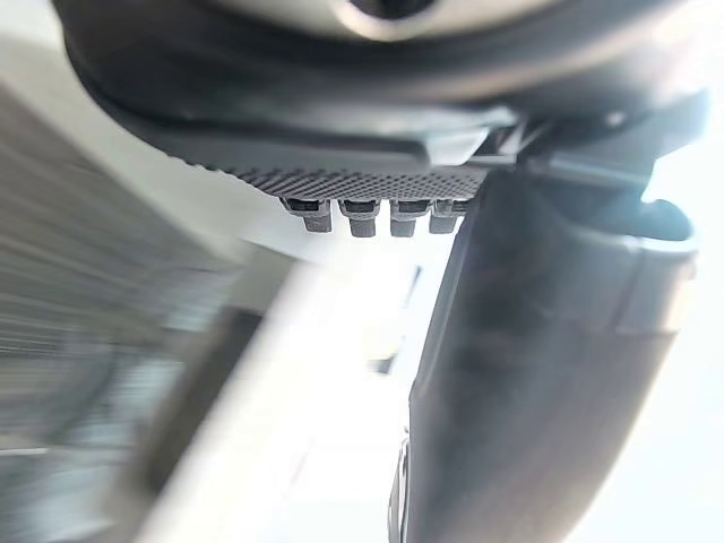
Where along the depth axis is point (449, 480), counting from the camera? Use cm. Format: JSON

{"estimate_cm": 6.3}

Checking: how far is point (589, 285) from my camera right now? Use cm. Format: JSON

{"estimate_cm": 4.6}

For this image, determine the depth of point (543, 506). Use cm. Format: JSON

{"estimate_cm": 6.2}

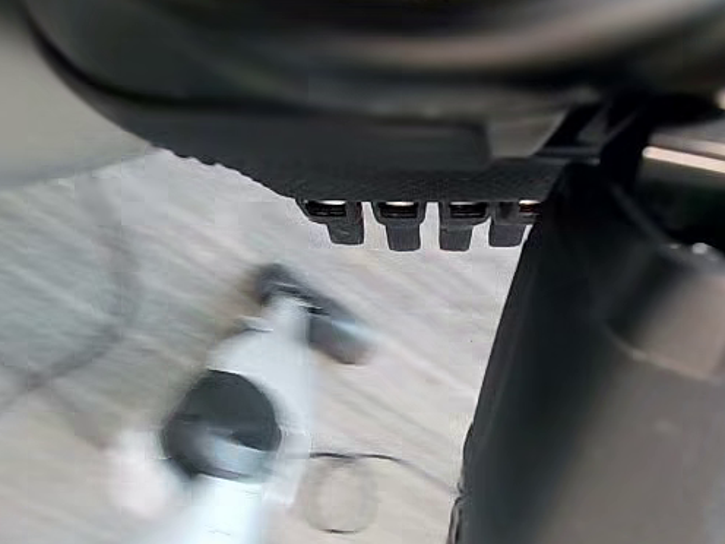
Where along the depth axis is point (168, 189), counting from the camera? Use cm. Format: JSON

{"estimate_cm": 59.0}

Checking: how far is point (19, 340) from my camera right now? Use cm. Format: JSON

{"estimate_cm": 62.7}

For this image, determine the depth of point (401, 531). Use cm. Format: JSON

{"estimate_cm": 67.9}

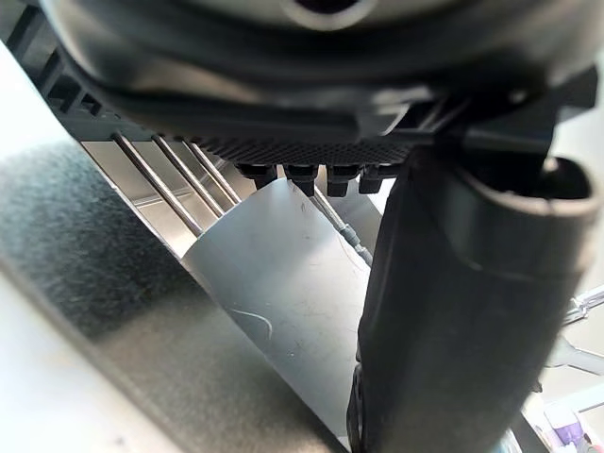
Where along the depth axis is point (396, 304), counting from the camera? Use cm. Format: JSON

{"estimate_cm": 5.6}

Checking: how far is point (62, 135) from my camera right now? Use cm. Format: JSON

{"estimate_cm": 5.4}

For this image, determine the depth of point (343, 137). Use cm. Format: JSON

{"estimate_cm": 5.4}

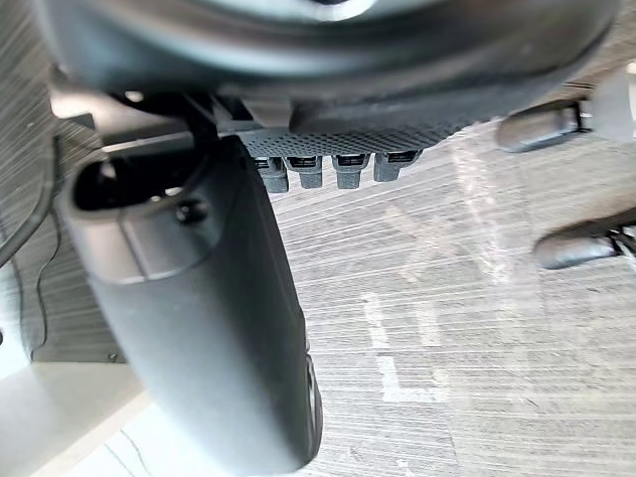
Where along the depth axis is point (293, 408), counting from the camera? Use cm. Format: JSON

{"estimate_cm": 7.6}

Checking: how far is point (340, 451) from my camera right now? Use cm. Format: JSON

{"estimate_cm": 86.2}

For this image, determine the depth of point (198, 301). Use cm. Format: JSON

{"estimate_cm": 5.2}

